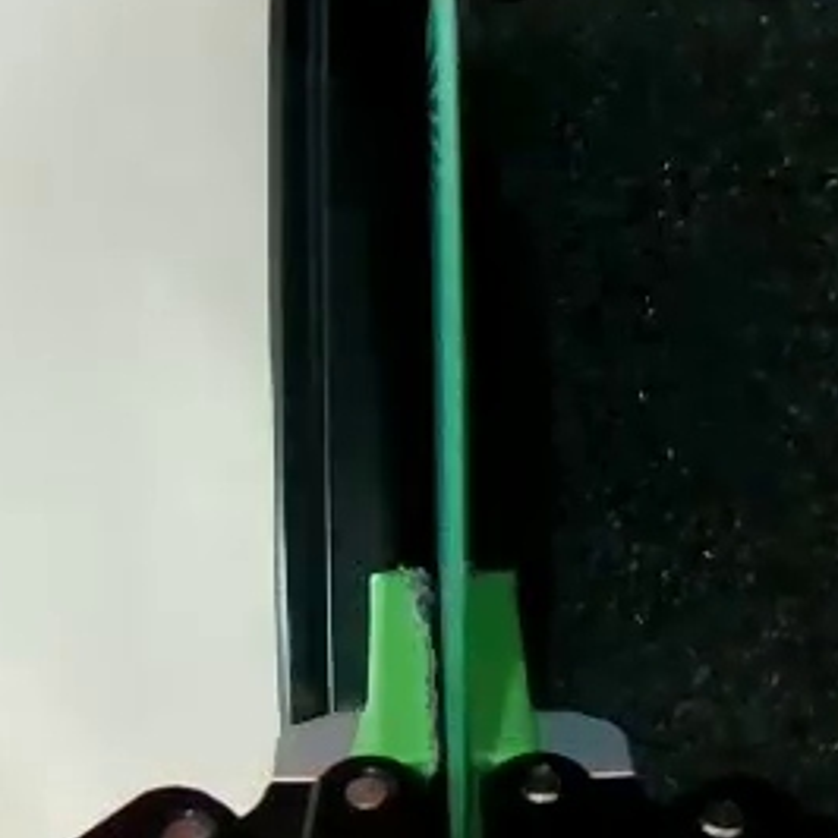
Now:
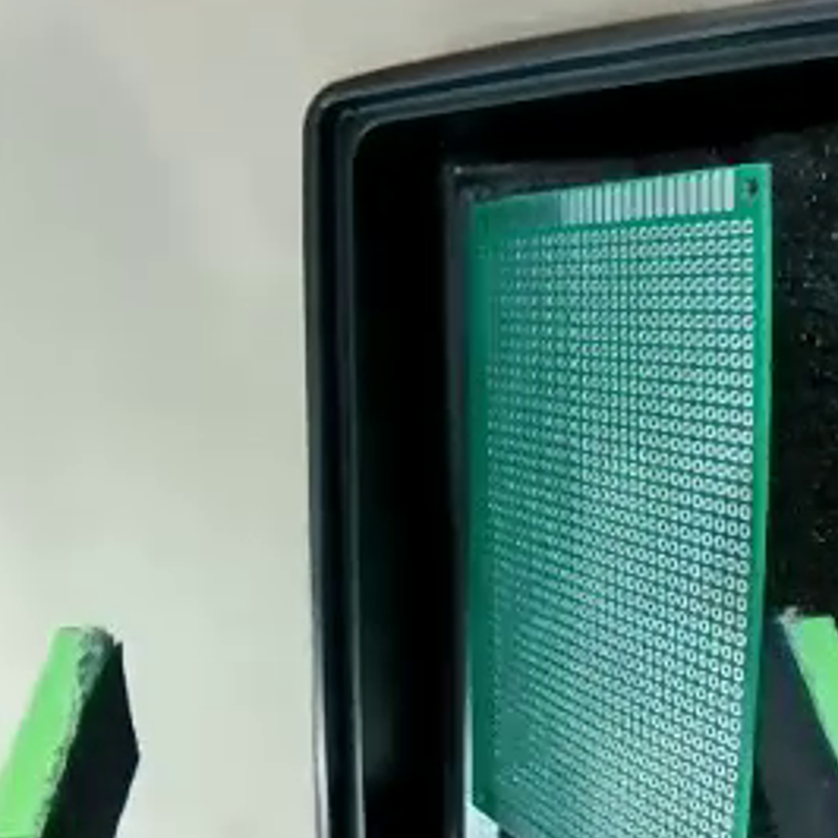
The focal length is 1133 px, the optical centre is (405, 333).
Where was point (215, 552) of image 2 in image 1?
[250, 431]
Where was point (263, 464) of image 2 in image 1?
hidden
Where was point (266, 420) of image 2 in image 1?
hidden
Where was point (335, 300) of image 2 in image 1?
[306, 157]
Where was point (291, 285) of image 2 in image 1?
hidden
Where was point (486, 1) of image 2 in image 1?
out of view
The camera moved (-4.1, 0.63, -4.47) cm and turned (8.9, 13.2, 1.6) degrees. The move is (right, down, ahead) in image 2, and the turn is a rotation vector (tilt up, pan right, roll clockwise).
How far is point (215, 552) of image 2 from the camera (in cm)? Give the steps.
In image 1: (250, 431)
Lens distortion: small
With the camera's turn undone = (250, 431) rotated by (-8.9, -13.2, -1.6) degrees = (-33, 634)
Shift in x = -33 - 215 = -248 px
Pixels from centre = -33 - 405 = -438 px
Depth = (focal length × move right - pixels from centre × move ahead) / shift = (1133 × (-4.1) - (-438) × (-4.47)) / (-248) = (-4645.3 - 1957.86) / (-248) = -6603.16 / (-248) = 26.6 cm
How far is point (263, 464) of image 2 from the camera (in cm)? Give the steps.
In image 1: hidden, so can't triangulate
Estimated depth ≈ 26.0 cm
